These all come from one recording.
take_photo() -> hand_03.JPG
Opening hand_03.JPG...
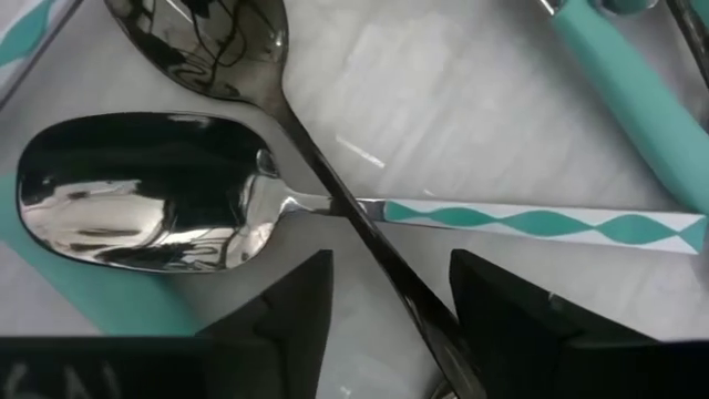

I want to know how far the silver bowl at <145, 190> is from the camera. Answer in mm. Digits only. 82
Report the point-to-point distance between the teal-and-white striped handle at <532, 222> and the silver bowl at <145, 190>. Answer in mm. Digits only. 108
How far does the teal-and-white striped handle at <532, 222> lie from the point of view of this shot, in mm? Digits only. 112
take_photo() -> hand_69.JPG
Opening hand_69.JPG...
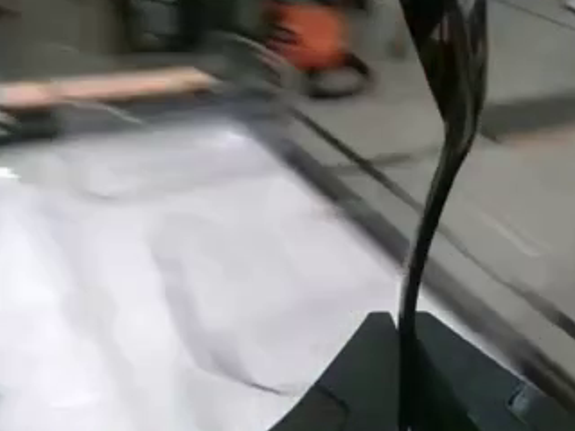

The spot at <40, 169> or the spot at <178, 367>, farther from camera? spot at <40, 169>
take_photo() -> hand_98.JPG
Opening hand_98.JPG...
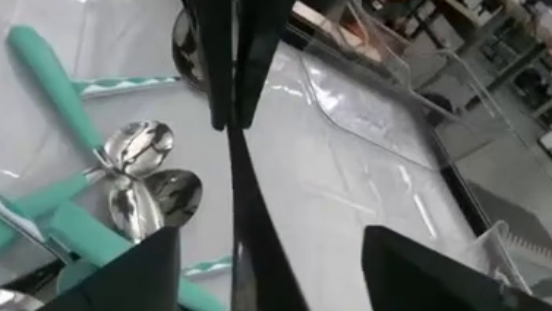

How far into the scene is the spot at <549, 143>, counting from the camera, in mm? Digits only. 5260
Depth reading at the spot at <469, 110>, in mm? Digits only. 688
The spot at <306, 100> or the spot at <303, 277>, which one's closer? spot at <303, 277>
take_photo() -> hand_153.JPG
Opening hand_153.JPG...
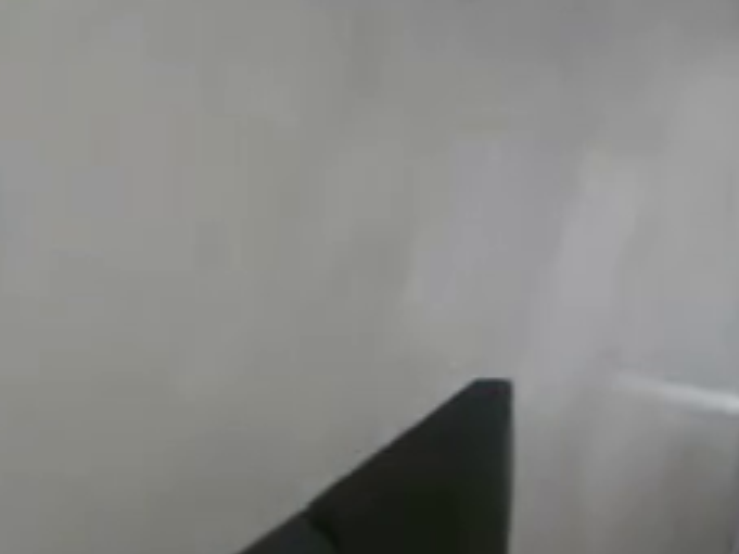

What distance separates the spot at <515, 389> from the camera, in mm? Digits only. 145
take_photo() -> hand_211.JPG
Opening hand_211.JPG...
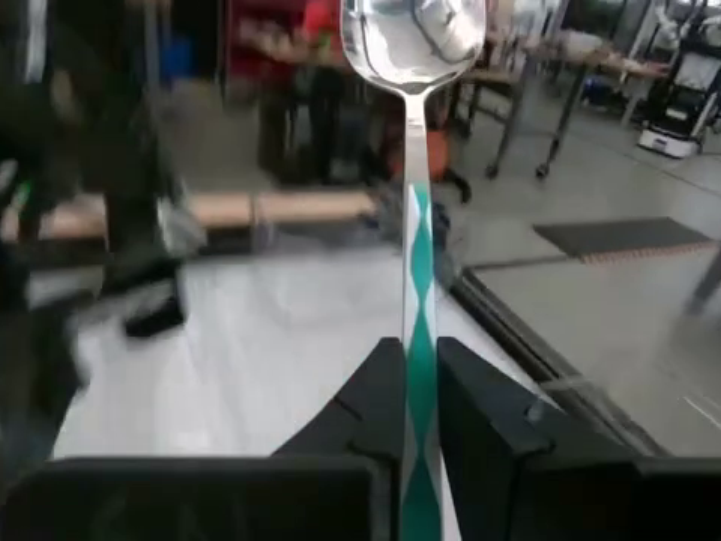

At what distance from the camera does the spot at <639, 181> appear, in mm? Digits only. 4305
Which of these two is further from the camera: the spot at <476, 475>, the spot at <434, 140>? spot at <434, 140>
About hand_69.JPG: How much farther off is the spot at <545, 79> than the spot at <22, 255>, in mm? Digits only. 3305
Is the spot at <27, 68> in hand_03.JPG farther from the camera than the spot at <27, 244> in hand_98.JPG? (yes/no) no
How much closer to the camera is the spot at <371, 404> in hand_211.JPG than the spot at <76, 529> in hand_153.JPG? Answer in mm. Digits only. 76
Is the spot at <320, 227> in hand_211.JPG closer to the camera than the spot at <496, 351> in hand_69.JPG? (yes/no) no
